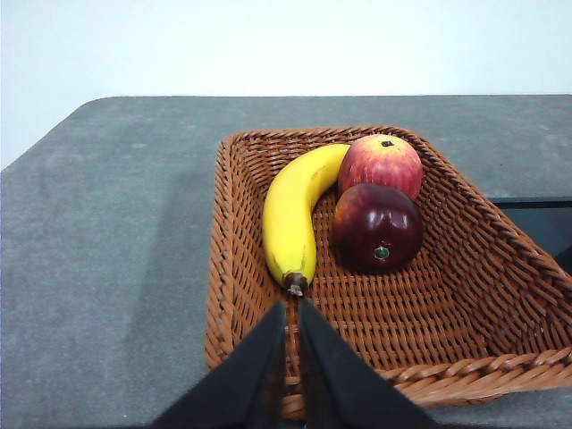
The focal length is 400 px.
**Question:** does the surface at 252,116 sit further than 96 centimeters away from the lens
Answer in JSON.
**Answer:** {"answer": false}

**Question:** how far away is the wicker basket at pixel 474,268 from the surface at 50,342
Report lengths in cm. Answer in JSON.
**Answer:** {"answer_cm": 27.7}

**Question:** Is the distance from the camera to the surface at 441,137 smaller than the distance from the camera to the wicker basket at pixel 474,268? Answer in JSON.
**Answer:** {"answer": false}

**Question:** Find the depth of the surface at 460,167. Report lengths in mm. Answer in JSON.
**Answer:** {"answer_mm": 481}

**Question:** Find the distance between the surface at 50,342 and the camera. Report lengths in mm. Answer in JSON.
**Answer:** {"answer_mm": 255}

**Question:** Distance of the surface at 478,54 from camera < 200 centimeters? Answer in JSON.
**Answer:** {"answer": true}

